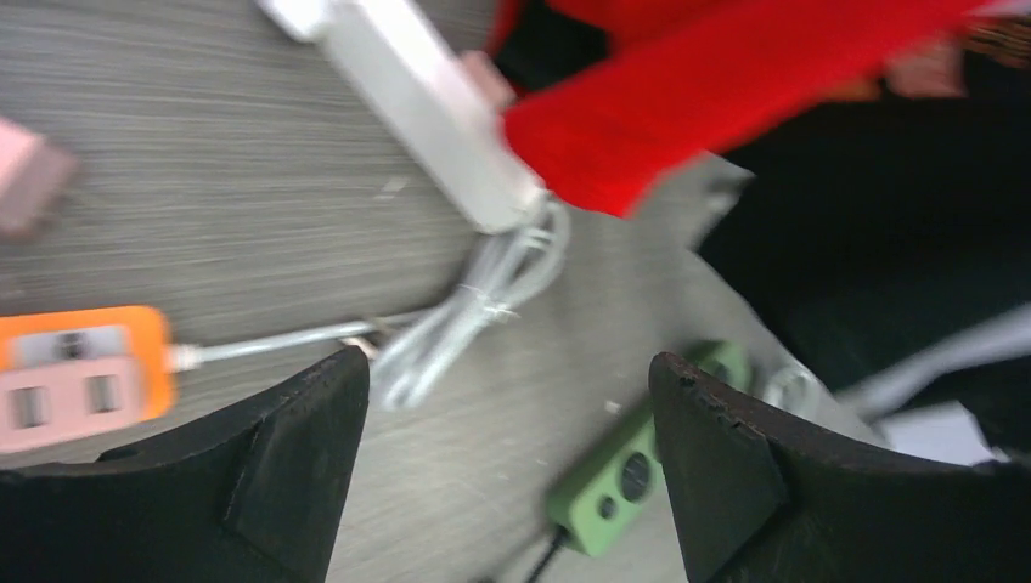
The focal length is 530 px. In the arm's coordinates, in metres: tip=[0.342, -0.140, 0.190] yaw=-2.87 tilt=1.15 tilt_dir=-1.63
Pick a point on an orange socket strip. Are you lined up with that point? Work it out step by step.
Orange socket strip: pixel (77, 394)
Spot straight below the gripper: (323, 371)
Offset right in the image ≈ -0.103 m
Offset up in the image ≈ -0.011 m
Image right, in the arm's axes = (cos(yaw), sin(yaw)) = (cos(-2.87), sin(-2.87)) = (-0.963, -0.268)
Image up, in the arm's axes = (-sin(yaw), cos(yaw)) = (0.268, -0.963)
Move = offset right × image right + offset up × image up = -0.103 × (-0.963, -0.268) + (-0.011) × (0.268, -0.963) = (0.096, 0.038) m
Target = tip + move = (0.342, -0.140) + (0.096, 0.038) = (0.438, -0.102) m
Distance to move = √(0.096² + 0.038²) = 0.103 m
Lined up (within 0.02 m)? 0.103 ≥ 0.02, so no
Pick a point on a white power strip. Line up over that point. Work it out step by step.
White power strip: pixel (381, 43)
Spot straight below the gripper: (323, 371)
Offset right in the image ≈ 0.007 m
Offset up in the image ≈ 0.178 m
Image right, in the arm's axes = (cos(yaw), sin(yaw)) = (cos(-2.87), sin(-2.87)) = (-0.963, -0.268)
Image up, in the arm's axes = (-sin(yaw), cos(yaw)) = (0.268, -0.963)
Move = offset right × image right + offset up × image up = 0.007 × (-0.963, -0.268) + 0.178 × (0.268, -0.963) = (0.041, -0.173) m
Target = tip + move = (0.342, -0.140) + (0.041, -0.173) = (0.383, -0.313) m
Distance to move = √(0.041² + (-0.173)²) = 0.178 m
Lined up before moving (within 0.02 m)? 0.178 ≥ 0.02, so no
